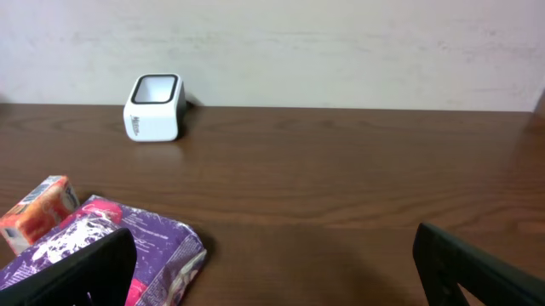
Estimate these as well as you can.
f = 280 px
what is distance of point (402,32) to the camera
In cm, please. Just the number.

52.1

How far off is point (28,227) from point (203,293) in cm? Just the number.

17.4

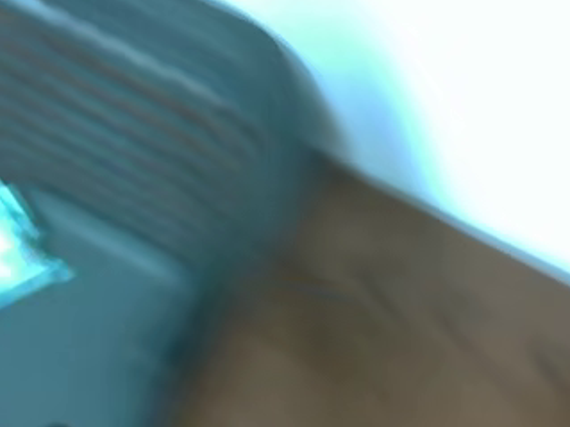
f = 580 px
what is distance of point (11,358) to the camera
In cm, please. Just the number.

44.4

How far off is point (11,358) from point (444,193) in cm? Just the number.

39.8

